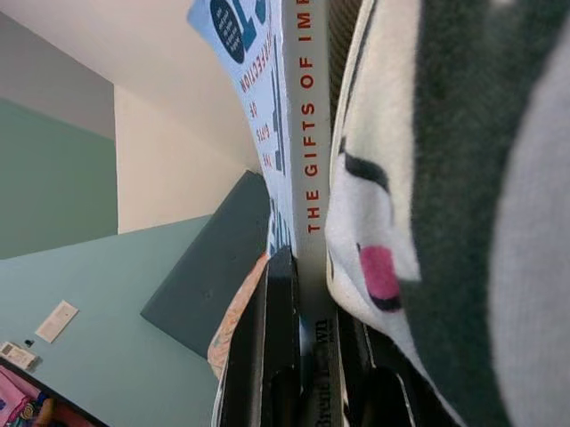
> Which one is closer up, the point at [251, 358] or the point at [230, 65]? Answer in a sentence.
Comparing the point at [251, 358] with the point at [230, 65], the nearer to the camera is the point at [251, 358].
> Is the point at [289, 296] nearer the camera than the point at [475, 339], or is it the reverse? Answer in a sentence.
Between the point at [289, 296] and the point at [475, 339], the one more in the foreground is the point at [475, 339].
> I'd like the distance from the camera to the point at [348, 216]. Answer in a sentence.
The distance between the lens and the point at [348, 216] is 65 millimetres.
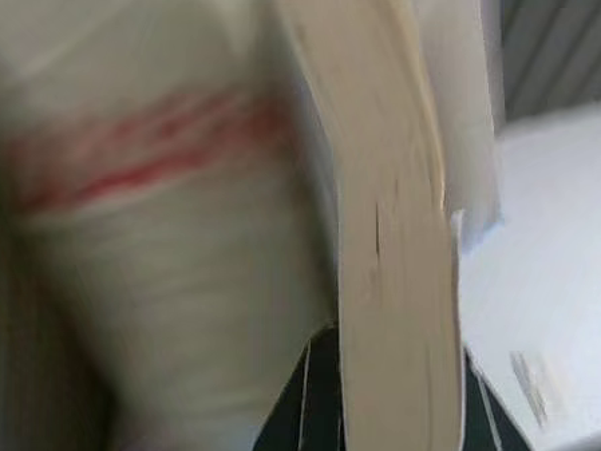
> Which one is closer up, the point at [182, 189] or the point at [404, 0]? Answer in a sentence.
Comparing the point at [182, 189] with the point at [404, 0], the nearer to the camera is the point at [404, 0].
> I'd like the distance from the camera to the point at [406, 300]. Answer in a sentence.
The distance between the lens and the point at [406, 300] is 65 millimetres.
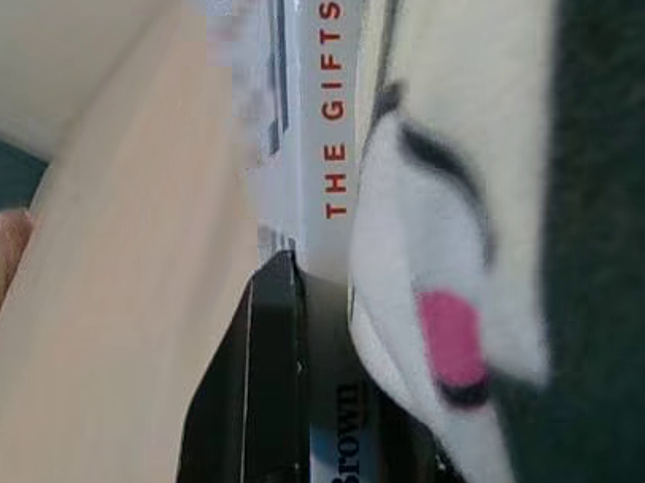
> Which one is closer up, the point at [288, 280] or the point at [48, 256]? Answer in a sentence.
Comparing the point at [288, 280] with the point at [48, 256], the nearer to the camera is the point at [288, 280].
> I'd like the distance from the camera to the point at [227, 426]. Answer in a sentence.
The distance between the lens and the point at [227, 426] is 71 millimetres.
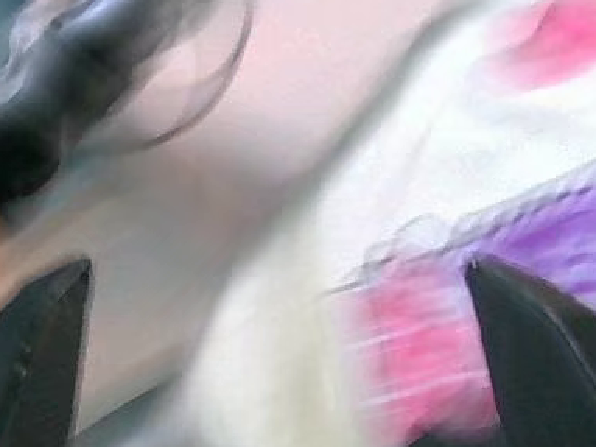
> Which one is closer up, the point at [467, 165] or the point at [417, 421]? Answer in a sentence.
Comparing the point at [467, 165] with the point at [417, 421], the nearer to the camera is the point at [417, 421].
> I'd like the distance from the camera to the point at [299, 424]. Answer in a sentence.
The distance between the lens and the point at [299, 424] is 292 millimetres.
